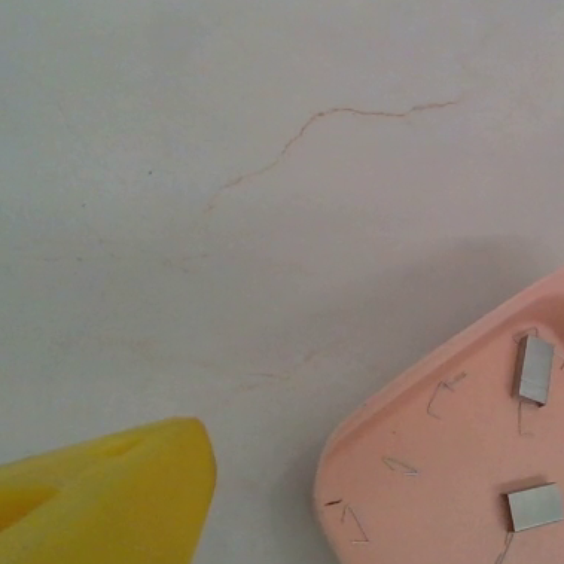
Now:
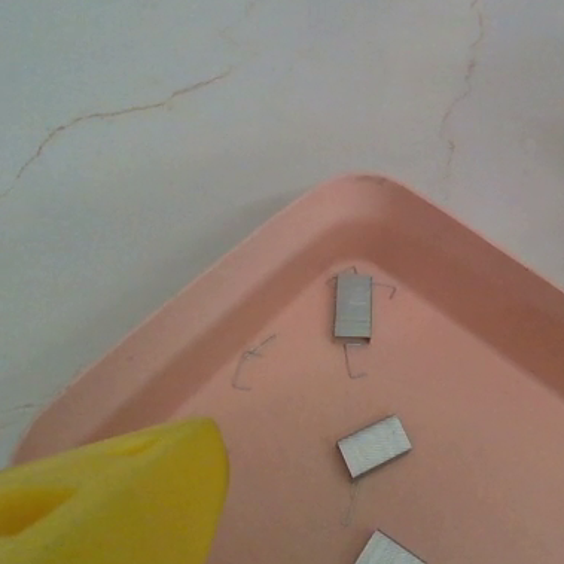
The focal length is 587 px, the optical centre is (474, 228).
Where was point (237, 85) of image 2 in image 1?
[465, 116]
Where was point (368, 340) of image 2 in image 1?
[541, 405]
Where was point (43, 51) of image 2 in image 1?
[314, 31]
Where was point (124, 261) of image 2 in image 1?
[356, 262]
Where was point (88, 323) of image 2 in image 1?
[322, 314]
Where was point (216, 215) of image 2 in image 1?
[433, 241]
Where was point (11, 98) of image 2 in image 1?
[284, 72]
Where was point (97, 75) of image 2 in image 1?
[354, 69]
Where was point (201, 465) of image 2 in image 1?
on the gripper
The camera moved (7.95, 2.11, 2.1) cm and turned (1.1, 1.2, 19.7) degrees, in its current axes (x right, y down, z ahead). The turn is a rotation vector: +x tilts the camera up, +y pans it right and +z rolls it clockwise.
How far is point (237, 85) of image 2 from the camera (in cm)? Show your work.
Match in image 1: (465, 116)
Lens distortion: small
Corrected for the turn = (465, 116) rotated by (-1.1, -1.2, -19.7) degrees = (418, 139)
Disparity in x = 418 - 237 = 181 px
Pixels from centre = 418 - 474 = -56 px
Depth = (focal length * move right - pixels from centre * move ahead) / disparity = (587 * 7.95 - (-56) * 2.1) / 181 = (4666.65 - (-117.6)) / 181 = 4784.25 / 181 = 26.4 cm
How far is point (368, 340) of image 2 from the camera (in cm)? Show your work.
Match in image 1: (541, 405)
Lens distortion: small
Corrected for the turn = (541, 405) rotated by (-1.1, -1.2, -19.7) degrees = (587, 386)
Disparity in x = 587 - 368 = 219 px
Pixels from centre = 587 - 474 = 113 px
Depth = (focal length * move right - pixels from centre * move ahead) / disparity = (587 * 7.95 - 113 * 2.1) / 219 = (4666.65 - 237.3) / 219 = 4429.35 / 219 = 20.2 cm
